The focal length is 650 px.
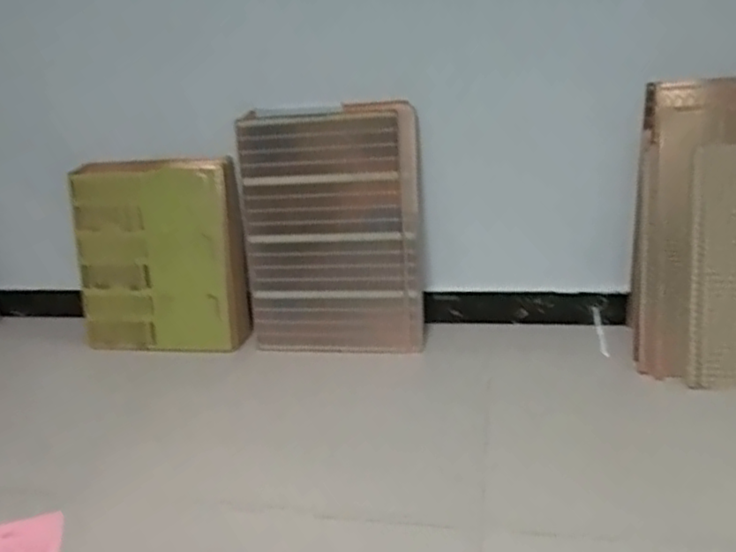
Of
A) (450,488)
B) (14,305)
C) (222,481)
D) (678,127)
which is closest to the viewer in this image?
(678,127)

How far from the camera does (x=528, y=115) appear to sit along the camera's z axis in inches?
84.45

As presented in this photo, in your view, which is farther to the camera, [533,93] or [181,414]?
[533,93]

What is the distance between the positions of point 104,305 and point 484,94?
1.31 meters

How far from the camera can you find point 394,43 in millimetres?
1819

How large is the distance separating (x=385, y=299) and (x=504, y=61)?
2.921ft

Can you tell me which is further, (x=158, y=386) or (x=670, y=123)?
(x=158, y=386)

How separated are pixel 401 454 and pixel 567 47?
4.302 feet

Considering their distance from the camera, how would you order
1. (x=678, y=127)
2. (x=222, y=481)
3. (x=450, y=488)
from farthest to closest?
(x=222, y=481) > (x=450, y=488) > (x=678, y=127)

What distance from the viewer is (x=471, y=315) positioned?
1.69 m

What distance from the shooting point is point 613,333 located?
1515mm

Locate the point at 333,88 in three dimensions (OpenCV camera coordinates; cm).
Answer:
(-10.1, -54.5, 188.3)

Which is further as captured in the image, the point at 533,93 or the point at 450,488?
the point at 533,93

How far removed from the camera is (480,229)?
7.362ft

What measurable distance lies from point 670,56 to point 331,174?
1.16 m

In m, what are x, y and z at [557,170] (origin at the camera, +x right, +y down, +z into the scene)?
(0.646, -0.360, 2.213)

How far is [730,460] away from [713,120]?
0.69 meters

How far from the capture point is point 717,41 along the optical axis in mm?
1919

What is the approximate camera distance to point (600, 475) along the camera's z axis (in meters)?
1.43

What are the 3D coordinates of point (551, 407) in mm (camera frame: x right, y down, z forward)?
(427, 307, 1510)

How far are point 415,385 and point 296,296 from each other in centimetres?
37.8

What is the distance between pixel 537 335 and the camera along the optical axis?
63.03 inches

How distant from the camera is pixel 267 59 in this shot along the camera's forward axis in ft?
5.60
